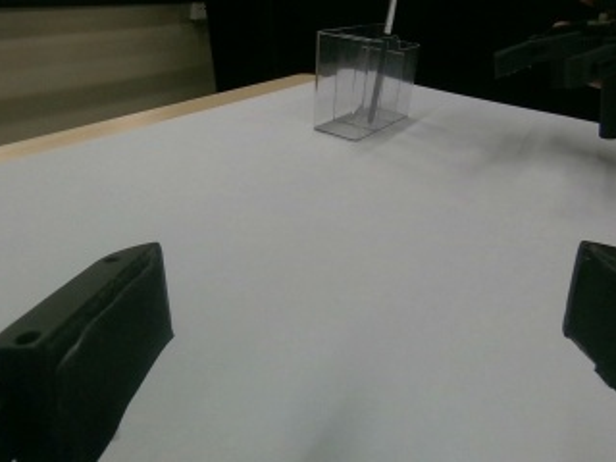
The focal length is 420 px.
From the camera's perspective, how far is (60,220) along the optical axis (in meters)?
0.294

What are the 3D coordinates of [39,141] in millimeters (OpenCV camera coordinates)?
(-292, -98, 464)

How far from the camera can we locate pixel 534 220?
0.322 m

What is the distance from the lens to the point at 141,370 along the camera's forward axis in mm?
80

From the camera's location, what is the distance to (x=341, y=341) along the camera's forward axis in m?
0.212

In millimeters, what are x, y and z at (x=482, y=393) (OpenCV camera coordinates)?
(80, 75, 188)

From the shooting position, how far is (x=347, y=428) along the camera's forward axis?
0.566 feet

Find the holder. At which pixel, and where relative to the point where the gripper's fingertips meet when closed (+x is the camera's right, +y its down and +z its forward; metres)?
(368, 81), offset (0.047, -0.158, 0.305)

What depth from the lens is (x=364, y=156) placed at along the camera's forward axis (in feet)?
1.342

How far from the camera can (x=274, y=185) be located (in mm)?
352

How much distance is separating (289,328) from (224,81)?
52.46 inches

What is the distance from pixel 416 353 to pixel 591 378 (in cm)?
8.5

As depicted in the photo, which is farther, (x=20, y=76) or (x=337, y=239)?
(x=20, y=76)

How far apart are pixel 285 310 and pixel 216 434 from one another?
0.076m

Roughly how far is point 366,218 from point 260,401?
169mm

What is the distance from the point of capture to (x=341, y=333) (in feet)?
0.711

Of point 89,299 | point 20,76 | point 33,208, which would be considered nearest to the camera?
point 89,299

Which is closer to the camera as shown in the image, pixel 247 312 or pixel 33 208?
pixel 247 312
